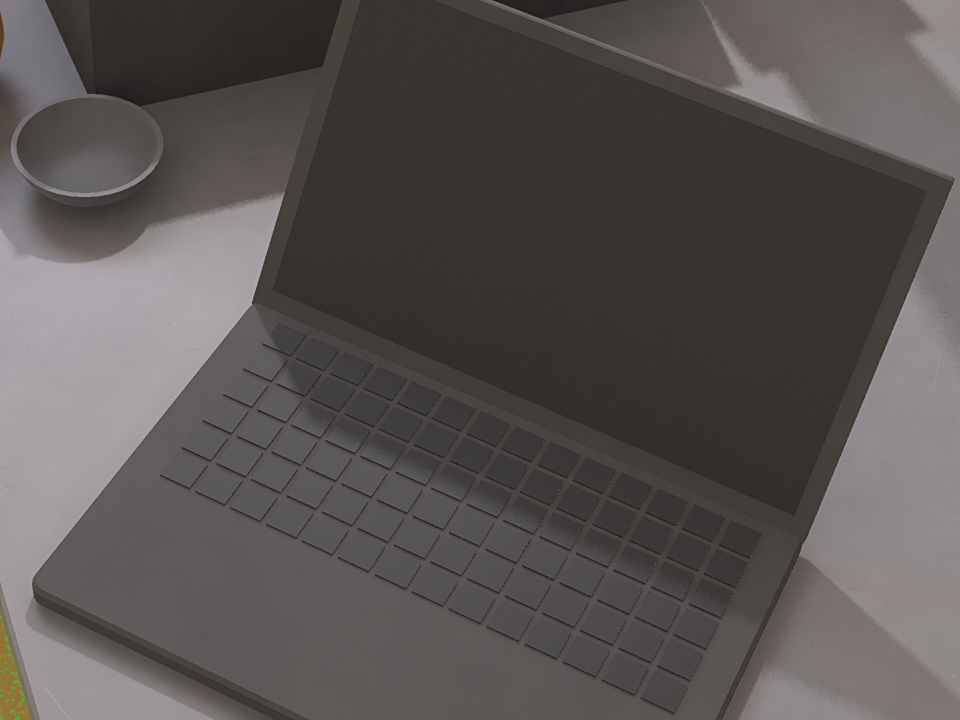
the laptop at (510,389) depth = 96 centimetres
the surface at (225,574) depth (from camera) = 89 centimetres
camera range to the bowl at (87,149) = 107 centimetres
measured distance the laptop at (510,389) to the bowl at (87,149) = 28 centimetres
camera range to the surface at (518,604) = 89 centimetres
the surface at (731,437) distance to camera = 93 centimetres
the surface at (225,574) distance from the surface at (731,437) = 25 centimetres
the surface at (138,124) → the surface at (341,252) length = 16 centimetres
